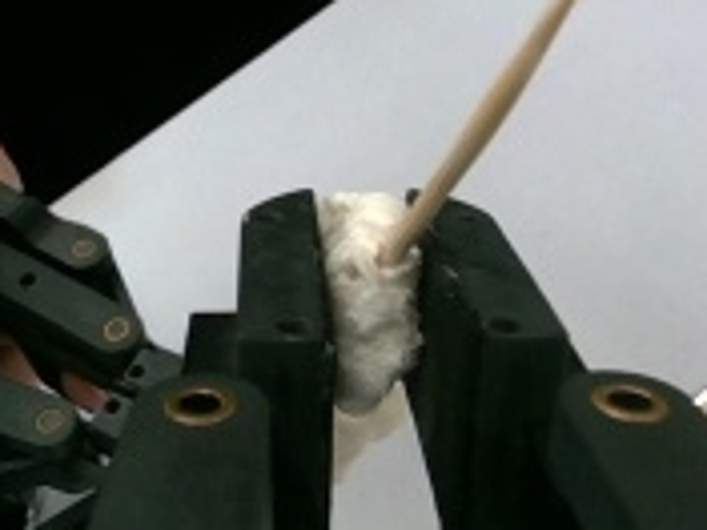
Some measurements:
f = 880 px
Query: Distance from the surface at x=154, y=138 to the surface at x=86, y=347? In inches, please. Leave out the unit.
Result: 12.0
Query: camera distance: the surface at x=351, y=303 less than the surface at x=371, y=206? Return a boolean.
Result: True
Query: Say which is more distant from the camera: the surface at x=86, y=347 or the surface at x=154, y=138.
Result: surface at x=154, y=138
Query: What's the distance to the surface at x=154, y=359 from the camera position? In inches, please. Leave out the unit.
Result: 6.6
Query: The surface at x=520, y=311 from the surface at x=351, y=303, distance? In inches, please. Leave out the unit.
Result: 0.8
